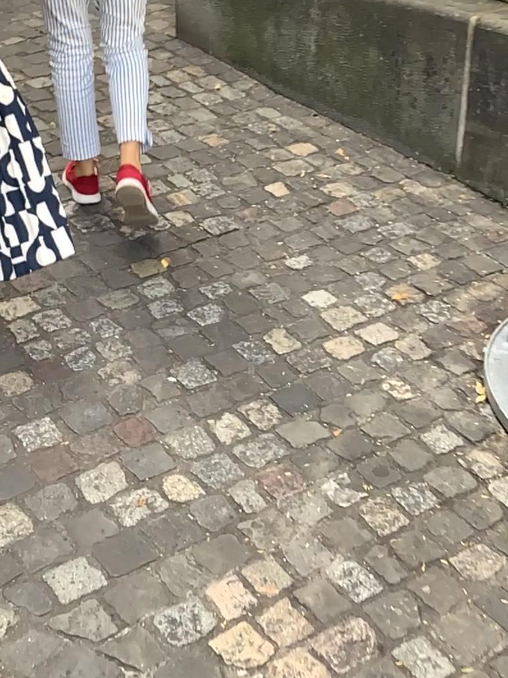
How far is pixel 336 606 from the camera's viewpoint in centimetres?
200

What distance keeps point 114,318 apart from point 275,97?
63.2 inches

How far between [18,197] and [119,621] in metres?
0.92

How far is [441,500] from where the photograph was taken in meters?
2.25

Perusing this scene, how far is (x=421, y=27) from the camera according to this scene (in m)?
3.48

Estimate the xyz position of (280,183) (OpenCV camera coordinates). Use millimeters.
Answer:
(87, -506, 3459)

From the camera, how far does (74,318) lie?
8.98 feet

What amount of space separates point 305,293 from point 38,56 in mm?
2113

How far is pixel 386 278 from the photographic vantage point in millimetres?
2995

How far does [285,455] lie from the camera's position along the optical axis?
7.72 feet

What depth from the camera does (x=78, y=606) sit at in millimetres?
1961

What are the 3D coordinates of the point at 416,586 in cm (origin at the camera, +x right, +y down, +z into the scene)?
(30, 45, 206)

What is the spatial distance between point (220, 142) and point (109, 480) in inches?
68.5

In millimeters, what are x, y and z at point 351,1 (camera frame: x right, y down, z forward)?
(347, -1193, 3709)

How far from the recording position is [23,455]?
229 cm

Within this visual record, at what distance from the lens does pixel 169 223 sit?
3199 millimetres
